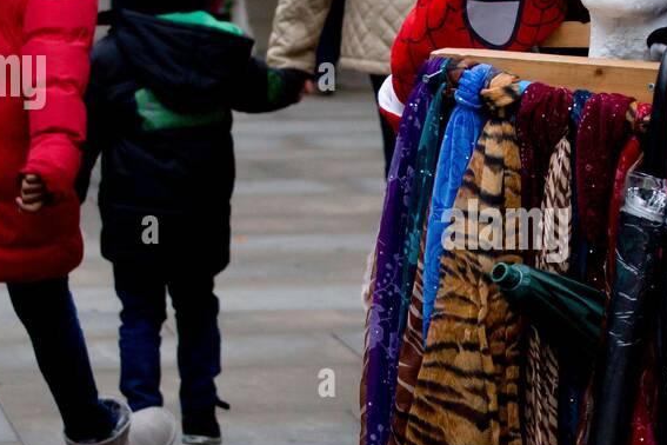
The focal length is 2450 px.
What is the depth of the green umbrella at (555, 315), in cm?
374.6
